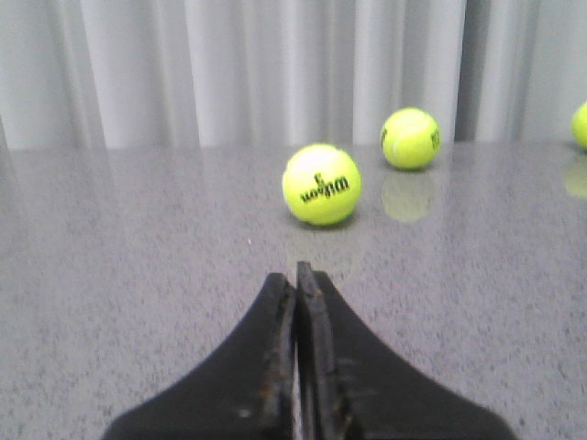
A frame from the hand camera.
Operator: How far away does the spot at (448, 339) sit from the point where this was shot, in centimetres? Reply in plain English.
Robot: That's 25.1 centimeters.
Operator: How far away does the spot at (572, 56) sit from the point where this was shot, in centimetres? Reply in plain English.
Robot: That's 62.3 centimeters.
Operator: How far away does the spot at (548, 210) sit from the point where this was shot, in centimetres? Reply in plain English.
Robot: That's 40.8 centimeters.
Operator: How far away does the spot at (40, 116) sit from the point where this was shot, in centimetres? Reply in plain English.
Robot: That's 68.4 centimeters.
